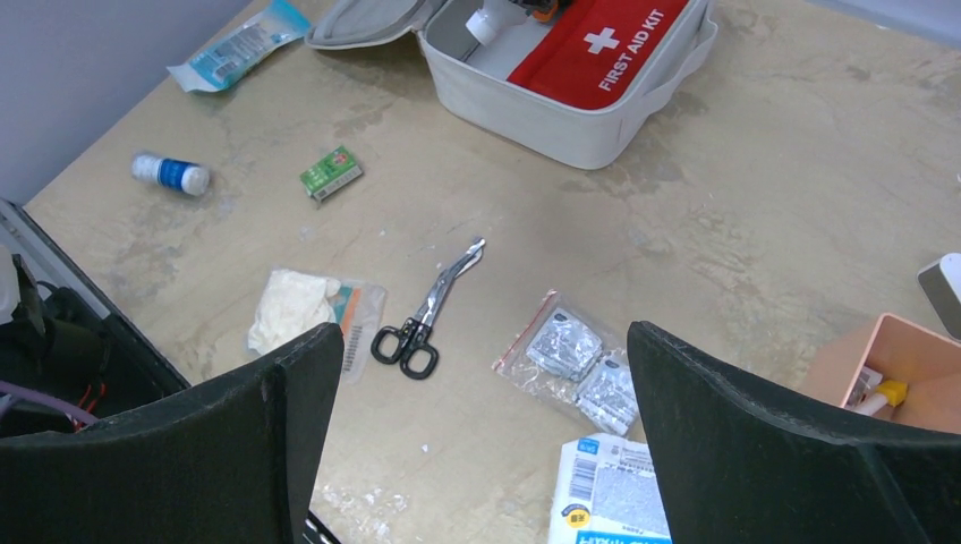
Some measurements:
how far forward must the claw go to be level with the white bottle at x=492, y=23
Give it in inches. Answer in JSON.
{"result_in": 15.6}
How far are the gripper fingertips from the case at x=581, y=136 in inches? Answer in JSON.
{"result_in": 13.0}
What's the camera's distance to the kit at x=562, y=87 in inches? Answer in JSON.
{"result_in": 19.4}
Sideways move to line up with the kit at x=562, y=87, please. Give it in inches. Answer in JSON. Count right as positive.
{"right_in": 2.9}
